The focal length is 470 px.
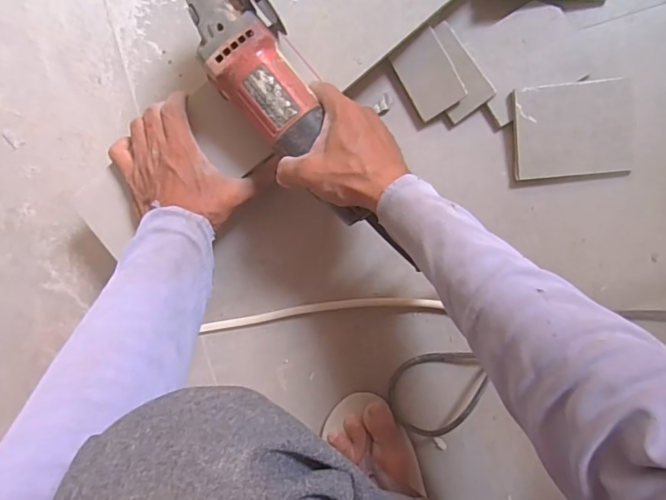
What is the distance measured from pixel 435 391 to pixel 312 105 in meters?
0.33

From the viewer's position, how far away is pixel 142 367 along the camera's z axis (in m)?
0.33

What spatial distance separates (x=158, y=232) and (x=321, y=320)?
20.2cm

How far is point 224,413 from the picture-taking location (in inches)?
8.34

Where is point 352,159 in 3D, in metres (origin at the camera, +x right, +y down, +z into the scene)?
(0.016, -0.072, 0.367)

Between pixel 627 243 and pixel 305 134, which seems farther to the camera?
pixel 627 243

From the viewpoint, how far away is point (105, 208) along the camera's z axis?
19.10 inches

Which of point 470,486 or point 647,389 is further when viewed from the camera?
point 470,486

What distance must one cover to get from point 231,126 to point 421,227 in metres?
0.24

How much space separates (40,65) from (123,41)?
103 mm

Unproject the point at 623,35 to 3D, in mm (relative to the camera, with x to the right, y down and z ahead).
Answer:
(293, -216, 448)

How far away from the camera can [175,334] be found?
0.39 metres

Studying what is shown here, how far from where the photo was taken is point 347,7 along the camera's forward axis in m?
0.44

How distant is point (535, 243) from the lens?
49.1cm

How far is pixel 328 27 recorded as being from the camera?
44.7 cm

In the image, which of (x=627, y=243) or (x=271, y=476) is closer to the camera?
(x=271, y=476)

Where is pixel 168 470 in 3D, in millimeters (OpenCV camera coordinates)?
(-59, 79, 181)

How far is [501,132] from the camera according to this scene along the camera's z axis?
1.558 feet

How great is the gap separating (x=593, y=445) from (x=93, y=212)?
18.30 inches

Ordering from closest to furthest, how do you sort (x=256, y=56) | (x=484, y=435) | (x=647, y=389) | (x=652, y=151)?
(x=647, y=389) → (x=256, y=56) → (x=652, y=151) → (x=484, y=435)

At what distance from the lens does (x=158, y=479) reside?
179 mm

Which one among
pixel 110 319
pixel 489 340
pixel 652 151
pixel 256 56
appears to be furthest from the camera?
pixel 652 151

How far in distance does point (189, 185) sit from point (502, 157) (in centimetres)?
31.3
